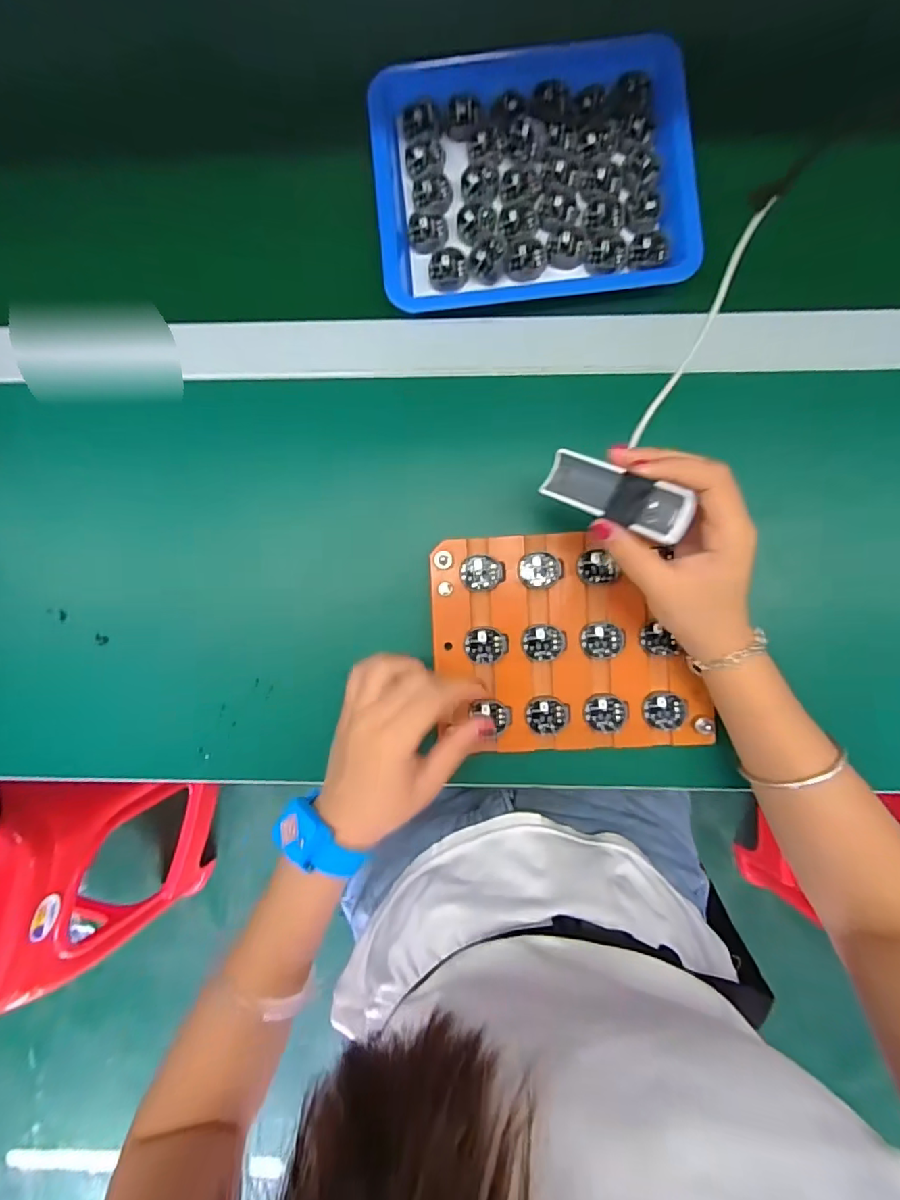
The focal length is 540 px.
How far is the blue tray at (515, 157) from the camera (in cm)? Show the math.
Edge pixels: (374, 196), (695, 157)
Actual size ~ 23.1 cm
Apparent size = sqrt((695 - 374)**2 + (196 - 157)**2) = 323 px
Distance = focal length * actual size / apparent size = 540 * 23.1 / 323 = 38.6 cm
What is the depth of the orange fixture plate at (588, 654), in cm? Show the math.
Edge pixels: (433, 665), (689, 665)
Actual size ~ 17.7 cm
Apparent size = 689 - 433 = 256 px
Distance = focal length * actual size / apparent size = 540 * 17.7 / 256 = 37.3 cm
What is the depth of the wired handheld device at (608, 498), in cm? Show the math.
Edge pixels: (552, 464), (691, 524)
Actual size ~ 8.3 cm
Apparent size = sqrt((691 - 552)**2 + (524 - 464)**2) = 151 px
Distance = focal length * actual size / apparent size = 540 * 8.3 / 151 = 29.7 cm
